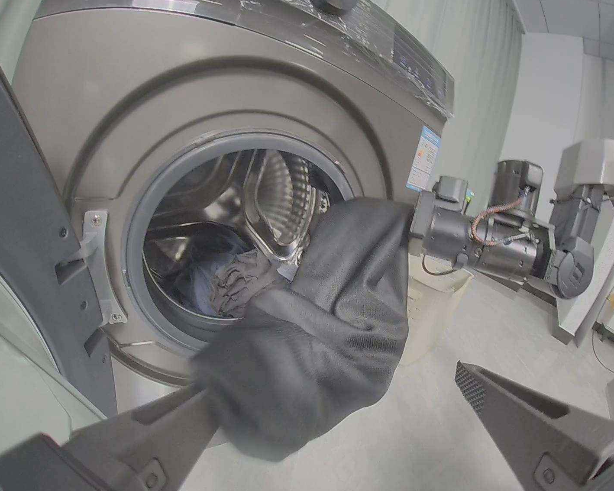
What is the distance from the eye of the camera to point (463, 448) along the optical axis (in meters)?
0.390

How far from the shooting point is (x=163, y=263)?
50.5 centimetres

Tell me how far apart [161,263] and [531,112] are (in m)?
3.100

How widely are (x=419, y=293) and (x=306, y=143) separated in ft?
1.890

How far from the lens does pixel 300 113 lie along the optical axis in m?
0.234

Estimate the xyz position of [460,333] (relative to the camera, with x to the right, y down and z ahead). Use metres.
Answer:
(0.781, 0.457, 0.943)

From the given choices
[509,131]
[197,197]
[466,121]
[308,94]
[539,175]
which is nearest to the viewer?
[539,175]

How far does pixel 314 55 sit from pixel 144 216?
0.235 meters

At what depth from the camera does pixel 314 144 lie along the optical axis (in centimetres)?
25.3

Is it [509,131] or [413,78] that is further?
[509,131]

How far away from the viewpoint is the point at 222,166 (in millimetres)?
467

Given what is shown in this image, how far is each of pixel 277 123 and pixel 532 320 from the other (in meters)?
2.110

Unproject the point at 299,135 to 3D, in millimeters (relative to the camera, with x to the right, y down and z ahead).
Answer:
(-11, -124, 242)

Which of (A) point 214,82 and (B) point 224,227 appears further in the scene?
(B) point 224,227

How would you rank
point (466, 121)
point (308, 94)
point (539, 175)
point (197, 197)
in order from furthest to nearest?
point (466, 121) > point (197, 197) > point (308, 94) > point (539, 175)

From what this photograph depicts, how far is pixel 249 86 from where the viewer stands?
0.197 meters

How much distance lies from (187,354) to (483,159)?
7.564 feet

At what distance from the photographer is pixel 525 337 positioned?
36.36 inches

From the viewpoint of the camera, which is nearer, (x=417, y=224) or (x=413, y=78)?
(x=417, y=224)

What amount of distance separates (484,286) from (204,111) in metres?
2.334

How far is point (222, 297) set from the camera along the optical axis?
0.422m

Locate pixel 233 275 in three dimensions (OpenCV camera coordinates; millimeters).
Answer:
(-146, 58, 440)

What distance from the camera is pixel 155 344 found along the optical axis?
25.4 cm
